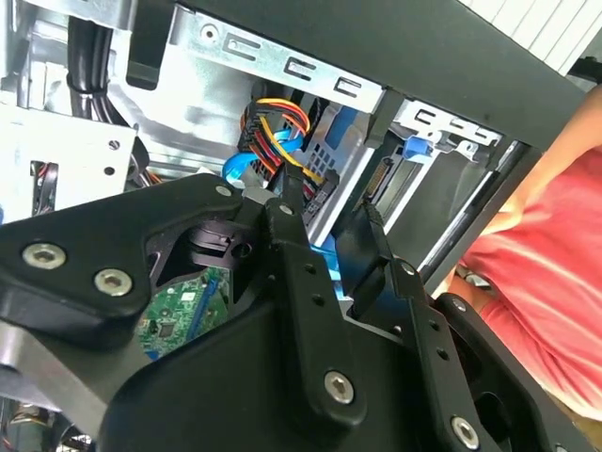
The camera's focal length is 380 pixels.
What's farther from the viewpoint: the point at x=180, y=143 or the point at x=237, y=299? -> The point at x=180, y=143
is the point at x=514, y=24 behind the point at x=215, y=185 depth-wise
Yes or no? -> Yes
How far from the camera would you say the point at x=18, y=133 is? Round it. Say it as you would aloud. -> Eleven centimetres
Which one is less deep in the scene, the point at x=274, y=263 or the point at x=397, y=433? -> The point at x=397, y=433
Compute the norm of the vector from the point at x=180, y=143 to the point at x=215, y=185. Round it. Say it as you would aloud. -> Twenty-two centimetres
